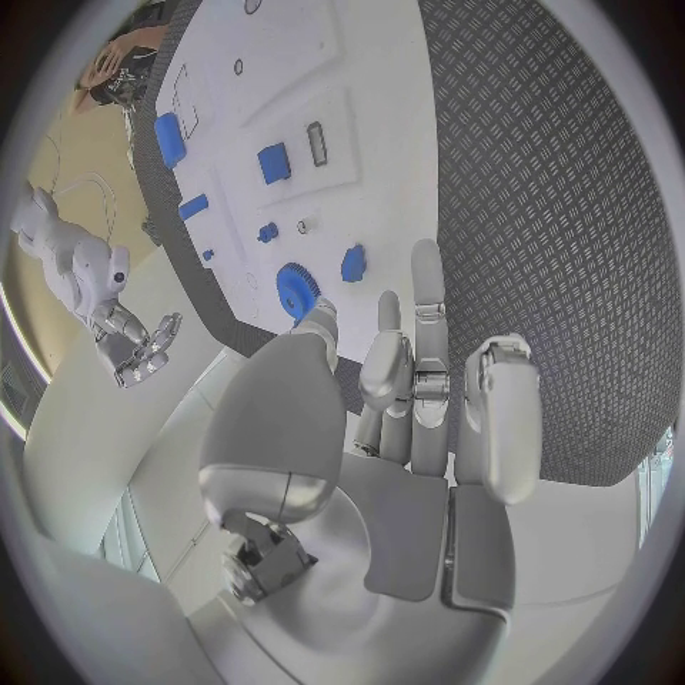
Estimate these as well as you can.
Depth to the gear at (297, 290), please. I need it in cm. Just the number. 20.0
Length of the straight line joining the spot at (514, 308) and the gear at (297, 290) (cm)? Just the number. 19.8
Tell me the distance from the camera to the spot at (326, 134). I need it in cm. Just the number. 9.9
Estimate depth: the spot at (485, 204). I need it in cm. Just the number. 8.7
